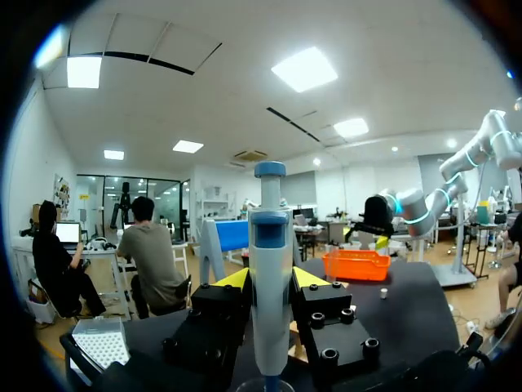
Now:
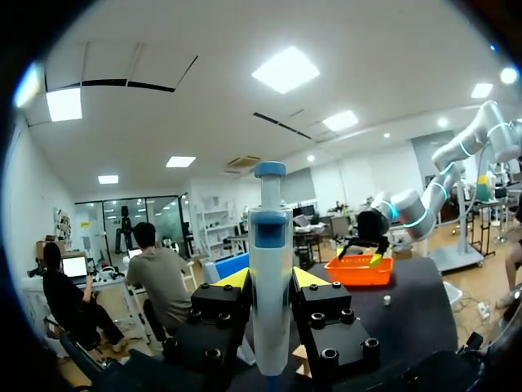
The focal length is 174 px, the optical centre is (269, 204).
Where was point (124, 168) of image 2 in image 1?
[131, 145]
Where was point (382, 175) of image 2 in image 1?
[385, 187]
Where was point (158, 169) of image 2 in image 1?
[164, 151]
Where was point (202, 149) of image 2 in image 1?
[211, 138]
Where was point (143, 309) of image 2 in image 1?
[130, 287]
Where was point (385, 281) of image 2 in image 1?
[382, 277]
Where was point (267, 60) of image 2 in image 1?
[288, 56]
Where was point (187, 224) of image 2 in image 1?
[185, 211]
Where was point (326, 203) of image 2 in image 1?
[326, 209]
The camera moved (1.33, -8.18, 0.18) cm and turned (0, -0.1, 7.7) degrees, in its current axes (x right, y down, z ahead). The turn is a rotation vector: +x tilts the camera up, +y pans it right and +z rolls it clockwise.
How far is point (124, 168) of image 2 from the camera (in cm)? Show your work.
Same point in image 1: (131, 145)
Lens distortion: too large to triangulate
Depth ≈ 286.0 cm
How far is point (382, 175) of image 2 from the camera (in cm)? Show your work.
Same point in image 1: (385, 187)
Lens distortion: too large to triangulate
Depth ≈ 431.1 cm
